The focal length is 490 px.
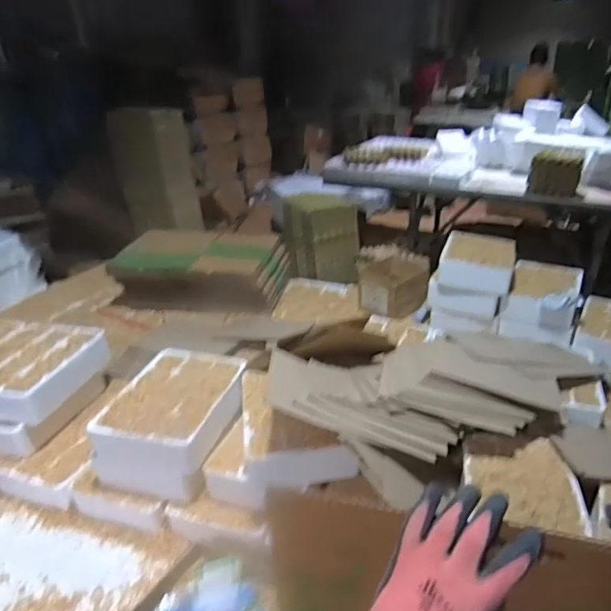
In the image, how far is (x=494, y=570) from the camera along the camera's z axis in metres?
0.319

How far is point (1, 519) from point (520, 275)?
4.121ft

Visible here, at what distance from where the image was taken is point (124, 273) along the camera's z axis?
1.429 m

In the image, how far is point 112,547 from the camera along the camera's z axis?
0.867m

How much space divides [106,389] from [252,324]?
40.4 cm

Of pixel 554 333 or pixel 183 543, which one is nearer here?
pixel 183 543

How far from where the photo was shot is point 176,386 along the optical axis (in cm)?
91.5

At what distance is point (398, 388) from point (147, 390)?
0.449 m

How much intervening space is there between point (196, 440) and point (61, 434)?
0.392 m

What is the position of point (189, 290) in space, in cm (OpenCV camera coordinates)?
(-31.8, -3.6, 143.7)

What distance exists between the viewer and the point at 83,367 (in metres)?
1.072

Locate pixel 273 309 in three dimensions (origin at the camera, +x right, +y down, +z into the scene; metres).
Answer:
(-0.086, 0.018, 1.454)

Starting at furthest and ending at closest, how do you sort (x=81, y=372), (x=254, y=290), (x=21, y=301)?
(x=21, y=301) → (x=254, y=290) → (x=81, y=372)

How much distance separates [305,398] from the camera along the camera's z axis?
0.742m

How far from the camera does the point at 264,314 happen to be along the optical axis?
139.7 cm

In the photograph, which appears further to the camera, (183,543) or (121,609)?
(183,543)

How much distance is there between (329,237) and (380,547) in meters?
2.161

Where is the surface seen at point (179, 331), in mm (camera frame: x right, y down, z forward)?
(-333, 78, 1377)

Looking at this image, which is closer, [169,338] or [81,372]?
[81,372]

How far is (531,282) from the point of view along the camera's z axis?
1.190 m

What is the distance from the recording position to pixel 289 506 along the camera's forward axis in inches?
15.84

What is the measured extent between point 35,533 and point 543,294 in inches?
46.04

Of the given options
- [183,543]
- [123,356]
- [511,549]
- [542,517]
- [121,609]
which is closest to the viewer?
[511,549]
